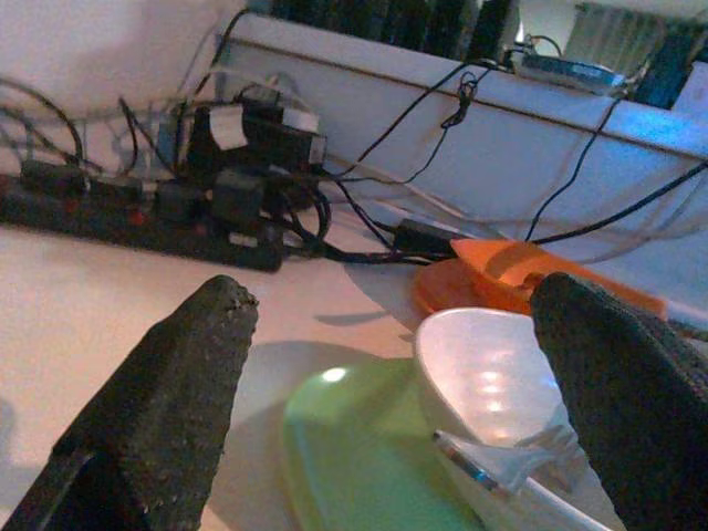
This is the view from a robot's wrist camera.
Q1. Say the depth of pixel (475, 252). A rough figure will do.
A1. 45 centimetres

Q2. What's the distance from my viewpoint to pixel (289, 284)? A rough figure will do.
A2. 40 centimetres

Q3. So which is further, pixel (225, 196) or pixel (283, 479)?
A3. Pixel (225, 196)

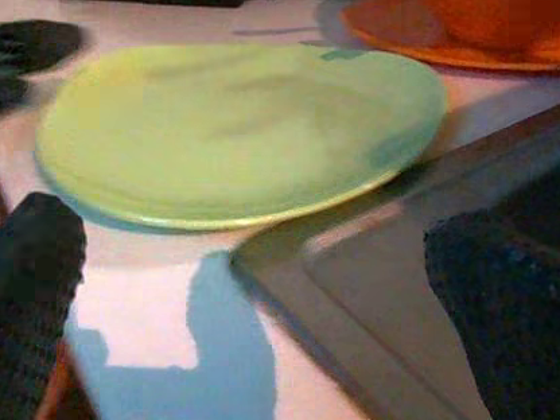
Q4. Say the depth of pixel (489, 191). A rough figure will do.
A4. 25 centimetres

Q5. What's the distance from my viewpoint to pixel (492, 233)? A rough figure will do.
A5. 9 centimetres

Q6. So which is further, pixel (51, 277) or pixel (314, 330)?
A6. Pixel (314, 330)

